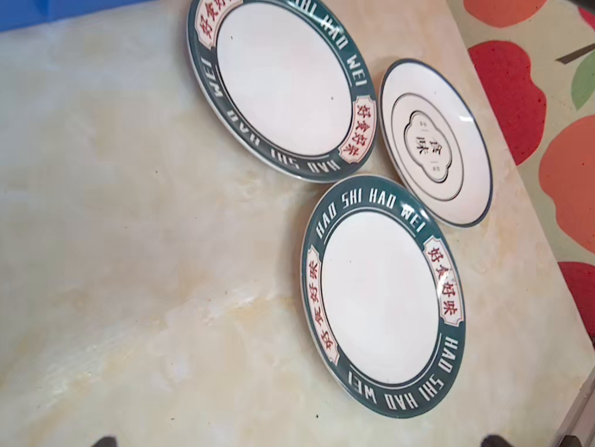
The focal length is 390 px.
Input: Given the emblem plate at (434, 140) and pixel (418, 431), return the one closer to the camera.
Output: Pixel (418, 431)
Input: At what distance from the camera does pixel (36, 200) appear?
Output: 8.3 in
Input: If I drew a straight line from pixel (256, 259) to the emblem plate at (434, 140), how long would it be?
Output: 10.4 in
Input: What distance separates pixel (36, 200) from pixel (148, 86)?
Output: 4.0 in
